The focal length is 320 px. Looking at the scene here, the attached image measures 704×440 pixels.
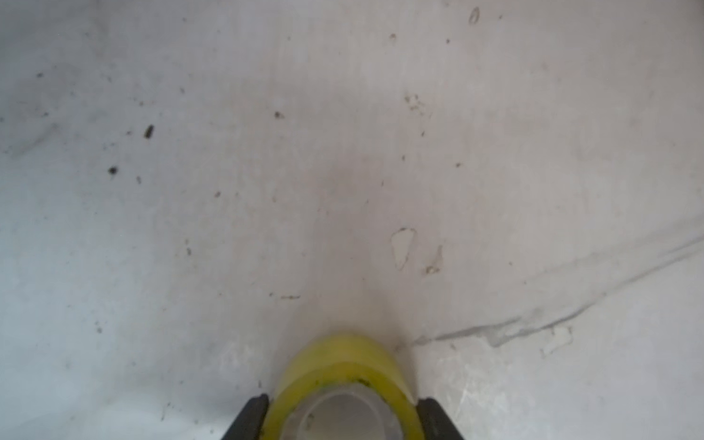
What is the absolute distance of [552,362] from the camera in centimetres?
9.9

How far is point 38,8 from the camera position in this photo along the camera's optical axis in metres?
0.09

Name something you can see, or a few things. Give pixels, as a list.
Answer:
- yellow-green transparent tape roll (340, 365)

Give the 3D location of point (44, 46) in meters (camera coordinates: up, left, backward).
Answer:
(0.045, 0.086, -0.089)

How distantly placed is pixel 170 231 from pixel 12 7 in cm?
7.0

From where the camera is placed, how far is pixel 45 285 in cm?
9.7

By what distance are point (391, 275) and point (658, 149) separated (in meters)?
0.08

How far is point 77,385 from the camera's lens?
10.0 cm

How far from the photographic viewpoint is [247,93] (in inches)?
3.57

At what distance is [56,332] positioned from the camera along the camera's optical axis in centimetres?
9.8

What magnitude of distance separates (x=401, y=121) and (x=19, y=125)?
0.11m

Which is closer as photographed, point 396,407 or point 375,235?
point 396,407

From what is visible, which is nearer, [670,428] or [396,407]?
[396,407]

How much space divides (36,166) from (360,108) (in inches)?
3.79

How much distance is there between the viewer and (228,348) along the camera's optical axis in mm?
99

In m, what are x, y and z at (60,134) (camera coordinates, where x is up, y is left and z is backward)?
(0.023, 0.084, -0.092)

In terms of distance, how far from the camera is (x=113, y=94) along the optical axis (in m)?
0.09
